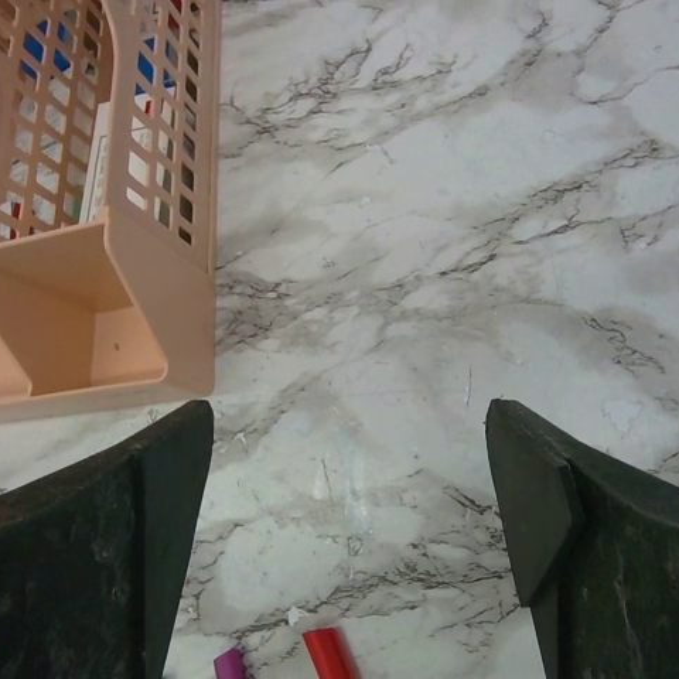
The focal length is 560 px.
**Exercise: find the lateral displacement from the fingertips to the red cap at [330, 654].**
Close to 0.013 m left.

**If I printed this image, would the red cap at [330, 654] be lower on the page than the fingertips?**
Yes.

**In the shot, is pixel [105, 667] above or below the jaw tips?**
In the shot, pixel [105, 667] is below the jaw tips.

